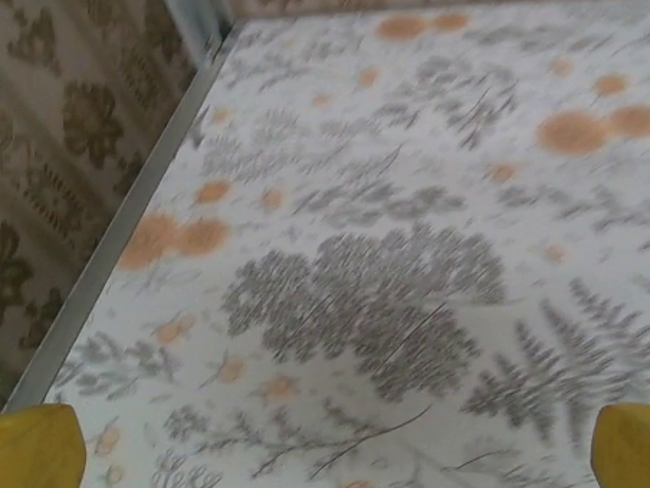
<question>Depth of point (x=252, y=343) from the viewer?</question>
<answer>12.0 in</answer>
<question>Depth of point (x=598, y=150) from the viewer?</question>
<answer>13.0 in</answer>
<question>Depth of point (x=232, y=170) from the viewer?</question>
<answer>15.5 in</answer>
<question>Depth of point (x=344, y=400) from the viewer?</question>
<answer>10.7 in</answer>
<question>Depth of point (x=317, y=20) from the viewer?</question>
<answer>19.3 in</answer>
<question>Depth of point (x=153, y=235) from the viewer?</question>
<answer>14.7 in</answer>
